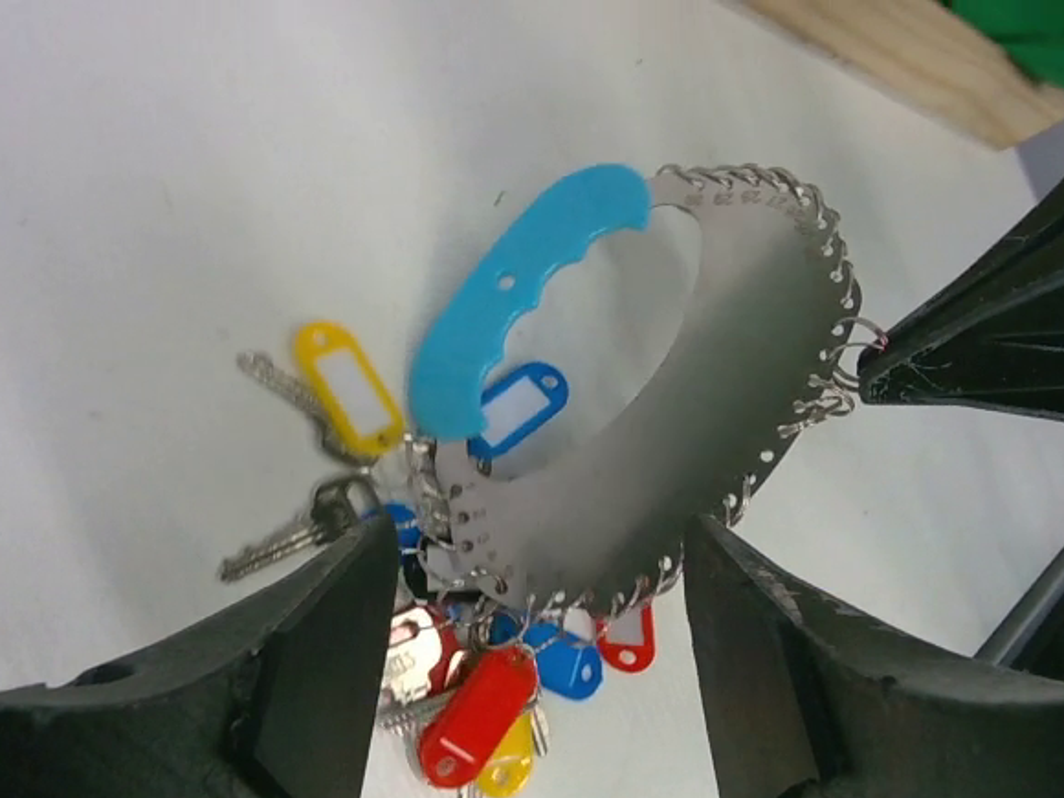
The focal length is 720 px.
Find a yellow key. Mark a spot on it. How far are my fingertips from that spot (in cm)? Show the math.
Where the fingertips would meet: at (537, 531), depth ~ 14.9 cm
Yellow key: at (364, 413), depth ~ 23.8 cm
Forward = object depth - fingertip depth = 23.8 - 14.9 = 8.9 cm
Right of the fingertips ~ -5.9 cm
Down from the fingertips ~ -2.8 cm
Total distance = sqrt(forward**2 + right**2 + down**2) = sqrt(8.9**2 + (-5.9)**2 + (-2.8)**2) = 11.0 cm
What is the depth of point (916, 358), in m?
0.210
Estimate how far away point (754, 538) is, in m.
0.323
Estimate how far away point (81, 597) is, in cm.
18.7
